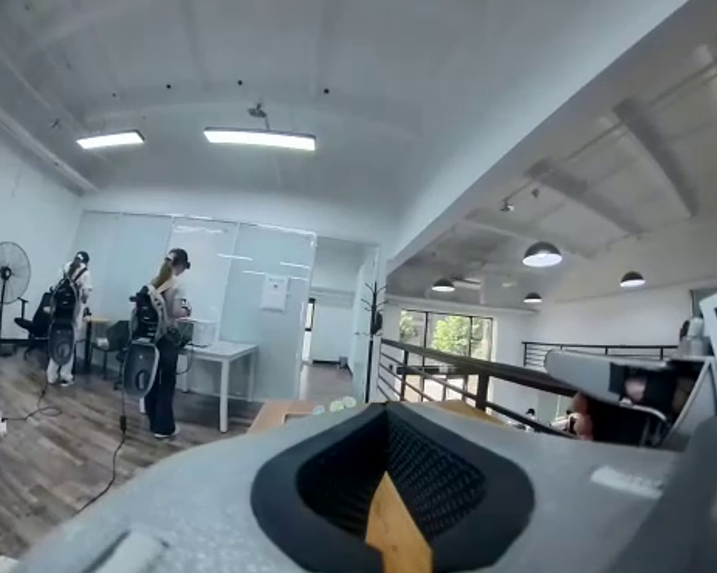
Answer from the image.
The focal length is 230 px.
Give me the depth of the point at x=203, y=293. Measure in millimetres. That's 3056 millimetres.
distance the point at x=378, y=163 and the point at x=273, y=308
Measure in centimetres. Close to 271.6 centimetres.
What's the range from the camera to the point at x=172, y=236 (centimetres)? Looks like 310.5 centimetres.
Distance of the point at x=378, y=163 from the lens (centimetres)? The camera is 346.5 centimetres from the point at x=378, y=163.
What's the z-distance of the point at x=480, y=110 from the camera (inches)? Around 55.3 inches.
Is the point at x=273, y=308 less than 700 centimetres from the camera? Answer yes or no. Yes
